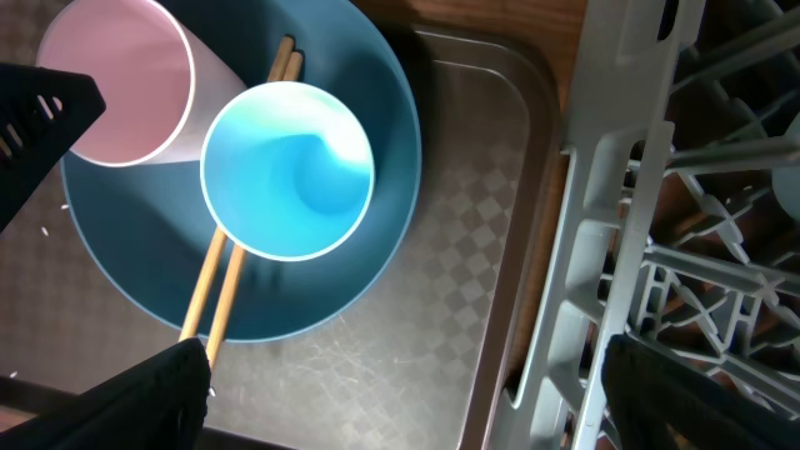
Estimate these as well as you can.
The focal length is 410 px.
If air were blown at the pinkish-white cup @ [118, 41] from the photo's middle outward, which way would the pinkish-white cup @ [118, 41] be pushed, left or right?
left
Suppose the light blue cup @ [288, 164] and the pinkish-white cup @ [118, 41] swapped positions. From the camera's view, which side of the light blue cup @ [288, 164] would the pinkish-white cup @ [118, 41] sit on, left or right?
right
